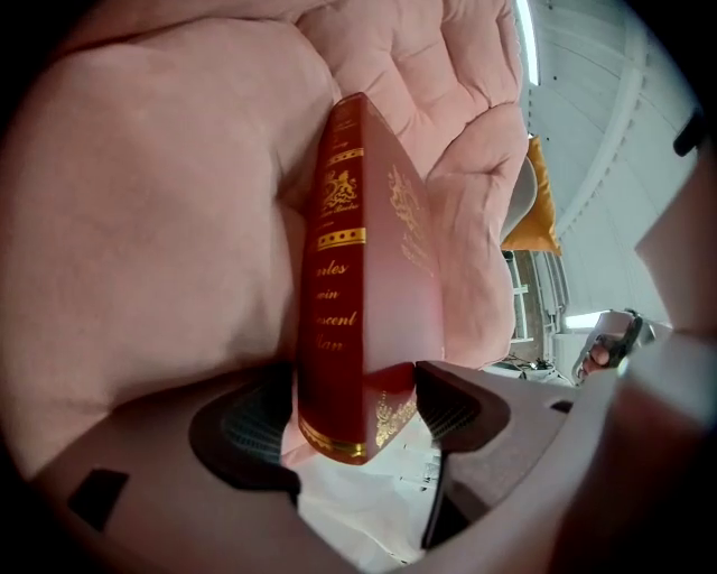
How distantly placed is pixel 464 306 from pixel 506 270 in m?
0.121

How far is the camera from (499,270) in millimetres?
254

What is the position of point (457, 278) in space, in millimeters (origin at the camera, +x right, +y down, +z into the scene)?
(175, -12, 268)

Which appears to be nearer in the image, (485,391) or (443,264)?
(485,391)

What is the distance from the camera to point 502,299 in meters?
0.246

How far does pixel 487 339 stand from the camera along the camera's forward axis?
0.249 metres

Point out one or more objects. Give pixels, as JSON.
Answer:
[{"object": "book", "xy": [359, 280]}]

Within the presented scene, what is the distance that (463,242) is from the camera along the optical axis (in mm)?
274

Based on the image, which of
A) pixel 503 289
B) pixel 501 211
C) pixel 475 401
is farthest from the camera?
pixel 501 211

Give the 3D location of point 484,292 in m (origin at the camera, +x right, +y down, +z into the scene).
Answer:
(0.218, 0.011, 0.249)

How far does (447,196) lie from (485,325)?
0.261 m

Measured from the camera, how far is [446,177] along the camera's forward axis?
0.313m

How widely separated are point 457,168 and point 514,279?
4043 mm

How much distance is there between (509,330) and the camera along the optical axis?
0.821 feet

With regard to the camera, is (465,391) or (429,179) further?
(429,179)

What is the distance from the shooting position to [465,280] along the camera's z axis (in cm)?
26.2

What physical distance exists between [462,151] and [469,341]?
1.361 feet

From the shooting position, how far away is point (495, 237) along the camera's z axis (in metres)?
0.266
